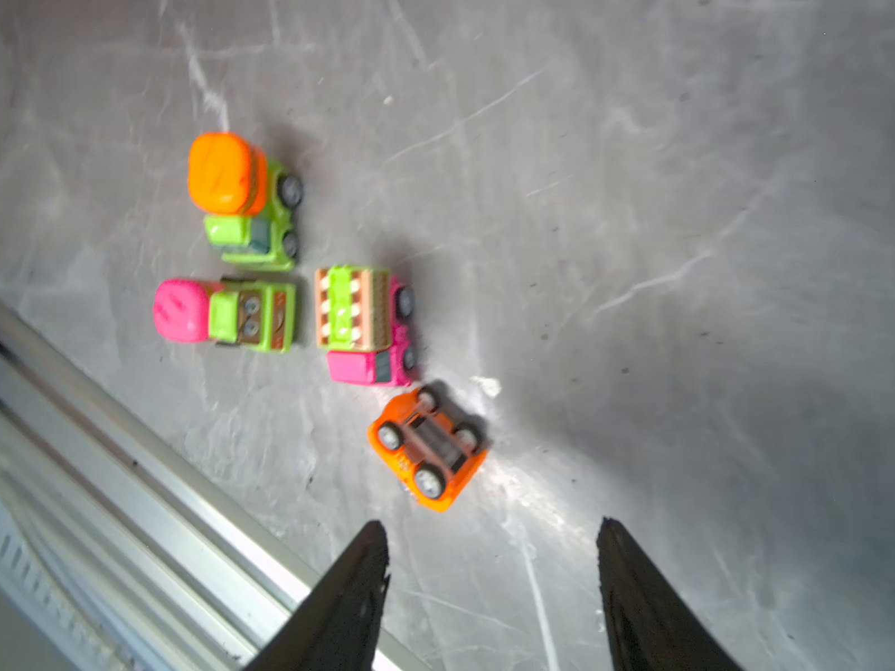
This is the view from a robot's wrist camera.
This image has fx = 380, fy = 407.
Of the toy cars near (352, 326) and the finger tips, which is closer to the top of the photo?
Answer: The toy cars near (352, 326)
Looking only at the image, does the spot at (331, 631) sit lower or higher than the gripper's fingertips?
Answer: Lower
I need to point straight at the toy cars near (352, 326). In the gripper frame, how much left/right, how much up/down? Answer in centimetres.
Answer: Left: 5.0 centimetres, up: 2.4 centimetres
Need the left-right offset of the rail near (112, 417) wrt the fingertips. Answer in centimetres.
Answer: Left: 21.2 centimetres
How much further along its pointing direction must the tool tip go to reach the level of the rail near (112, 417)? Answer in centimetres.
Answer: 10.8 centimetres
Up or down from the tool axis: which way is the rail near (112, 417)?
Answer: Down
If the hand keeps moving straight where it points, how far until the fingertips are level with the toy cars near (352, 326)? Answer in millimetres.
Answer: 64 millimetres
